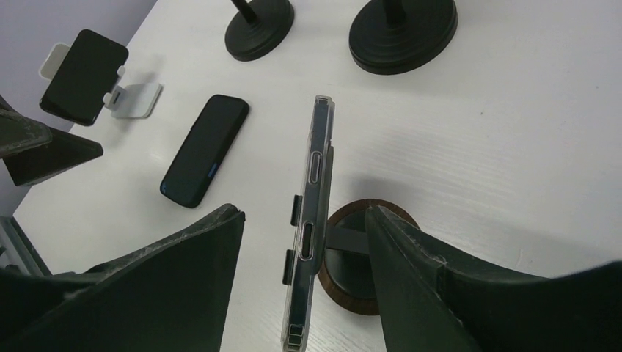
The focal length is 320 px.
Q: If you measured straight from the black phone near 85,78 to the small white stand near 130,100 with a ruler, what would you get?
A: 8 centimeters
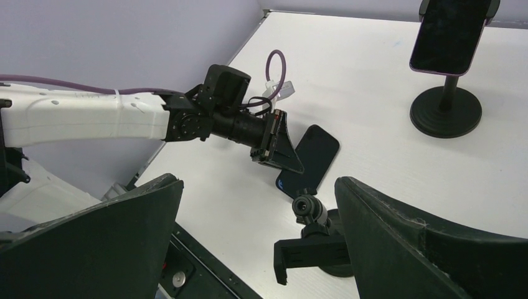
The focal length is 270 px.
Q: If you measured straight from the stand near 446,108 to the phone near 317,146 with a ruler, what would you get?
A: 24 centimeters
